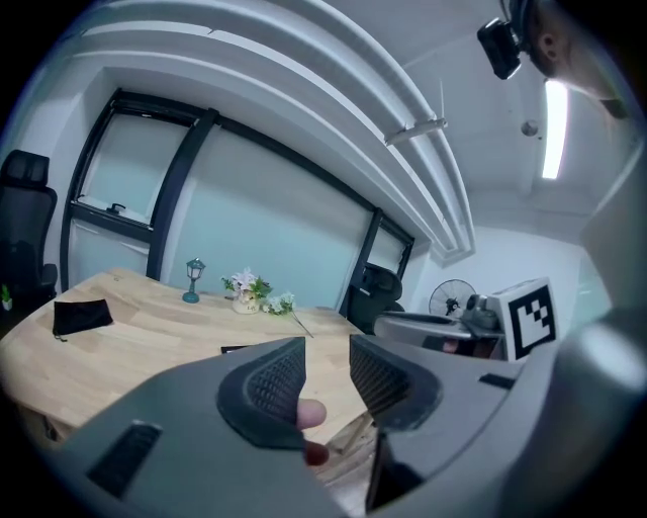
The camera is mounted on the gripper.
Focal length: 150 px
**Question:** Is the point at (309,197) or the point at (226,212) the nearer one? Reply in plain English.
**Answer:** Pretty sure it's the point at (226,212).

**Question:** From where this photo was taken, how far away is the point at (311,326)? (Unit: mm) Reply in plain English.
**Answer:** Its depth is about 743 millimeters.

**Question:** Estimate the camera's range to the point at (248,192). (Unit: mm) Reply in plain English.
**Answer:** Looks like 959 millimeters.

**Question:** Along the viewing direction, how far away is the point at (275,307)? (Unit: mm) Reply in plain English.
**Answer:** I'd estimate 716 millimeters.

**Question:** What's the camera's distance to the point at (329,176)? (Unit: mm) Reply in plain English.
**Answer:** Close to 1195 millimeters.

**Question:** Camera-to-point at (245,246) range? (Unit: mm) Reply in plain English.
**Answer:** It's about 1023 millimeters away.

